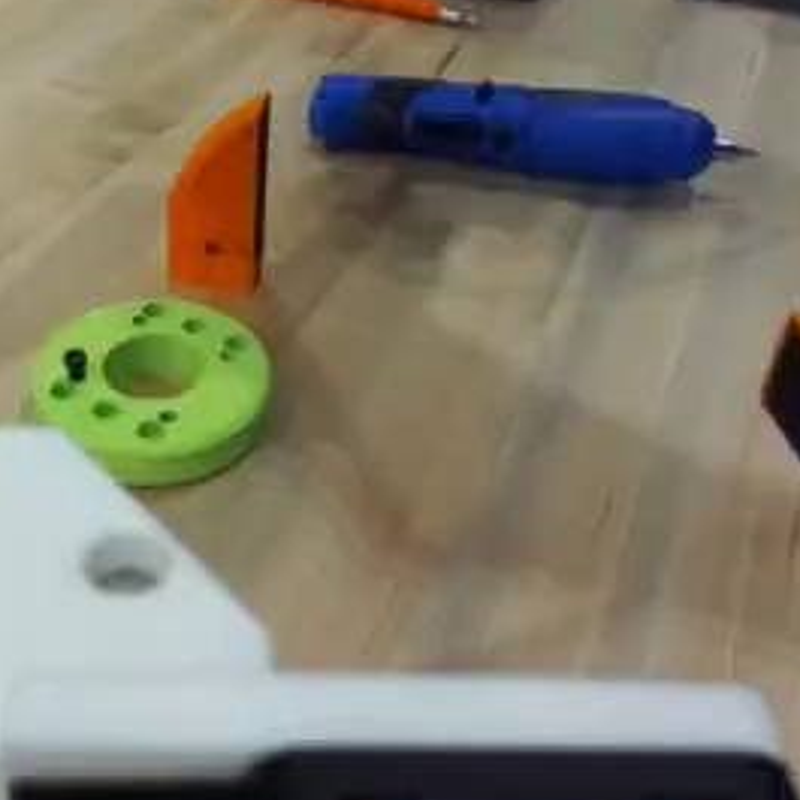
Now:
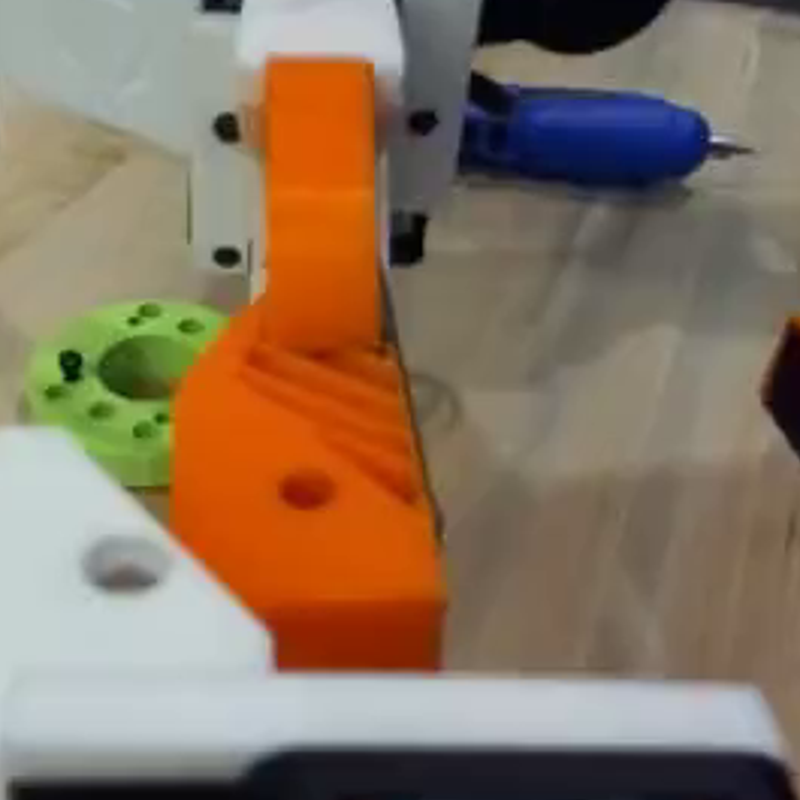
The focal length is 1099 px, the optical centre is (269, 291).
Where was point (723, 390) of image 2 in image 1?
[724, 393]
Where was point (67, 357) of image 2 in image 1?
[72, 356]
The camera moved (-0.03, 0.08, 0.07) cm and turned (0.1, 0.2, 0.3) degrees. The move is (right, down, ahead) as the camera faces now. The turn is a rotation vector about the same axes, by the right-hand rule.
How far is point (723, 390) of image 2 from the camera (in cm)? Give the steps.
In image 1: (724, 393)
Lens distortion: small
With the camera's turn undone = (724, 393) rotated by (-0.1, -0.2, -0.3) degrees = (720, 392)
Disparity in x = 720 − 723 = -3 px, too small to triangulate
Depth ≈ 44.7 cm
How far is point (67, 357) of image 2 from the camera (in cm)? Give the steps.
In image 1: (72, 356)
Lens distortion: small
With the camera's turn undone = (72, 356) rotated by (-0.1, -0.2, -0.3) degrees = (68, 359)
Disparity in y = 359 − 357 = 2 px, too small to triangulate
Depth ≈ 41.0 cm
